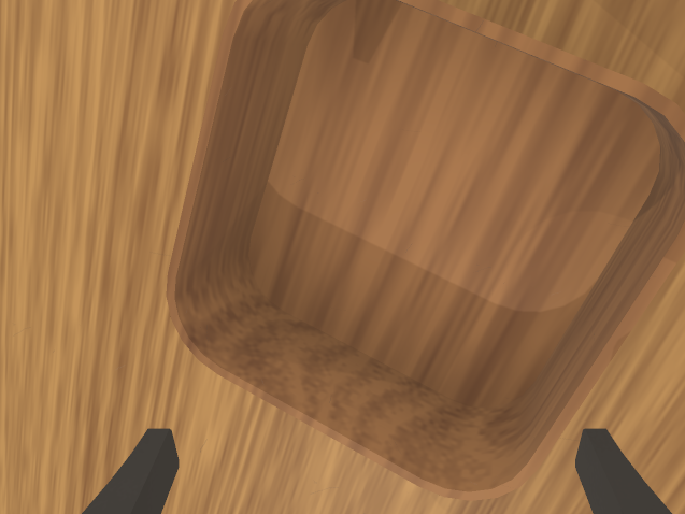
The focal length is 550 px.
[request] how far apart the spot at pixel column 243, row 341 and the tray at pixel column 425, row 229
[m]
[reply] 0.069 metres
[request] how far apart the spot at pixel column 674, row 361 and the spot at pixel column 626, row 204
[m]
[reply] 0.052 metres
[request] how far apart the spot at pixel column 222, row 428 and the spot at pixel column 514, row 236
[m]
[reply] 0.150 metres
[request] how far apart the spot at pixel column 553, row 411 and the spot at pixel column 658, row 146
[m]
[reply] 0.076 metres
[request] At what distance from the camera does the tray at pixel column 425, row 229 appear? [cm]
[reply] 17.4 centimetres
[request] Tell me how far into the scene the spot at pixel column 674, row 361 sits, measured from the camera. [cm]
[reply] 16.1 centimetres
